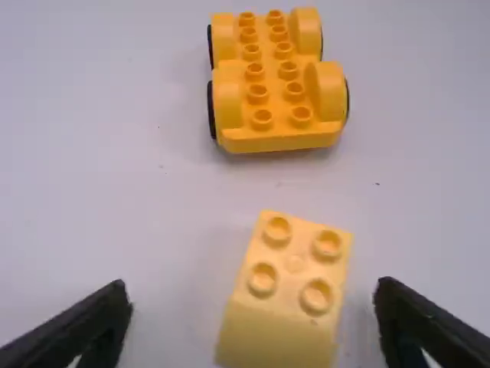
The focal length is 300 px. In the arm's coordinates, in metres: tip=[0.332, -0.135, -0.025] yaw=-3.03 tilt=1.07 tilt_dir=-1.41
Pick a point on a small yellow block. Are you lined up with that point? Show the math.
Small yellow block: at (289, 295)
Going straight down, the gripper lands at: (253, 295)
Error right in the image: about 0.011 m
Error up in the image: about -0.004 m
Image right, in the arm's axes = (cos(yaw), sin(yaw)) = (cos(-3.03), sin(-3.03)) = (-0.994, -0.111)
Image up, in the arm's axes = (-sin(yaw), cos(yaw)) = (0.111, -0.994)
Move = error right * image right + error up * image up = 0.011 * (-0.994, -0.111) + (-0.004) * (0.111, -0.994) = (-0.011, 0.003) m
New position = tip + move = (0.332, -0.135) + (-0.011, 0.003) = (0.321, -0.132) m
Distance to move = sqrt((-0.011)^2 + 0.003^2) = 0.011 m
Lined up (within 0.02 m)? 0.011 < 0.02, so yes
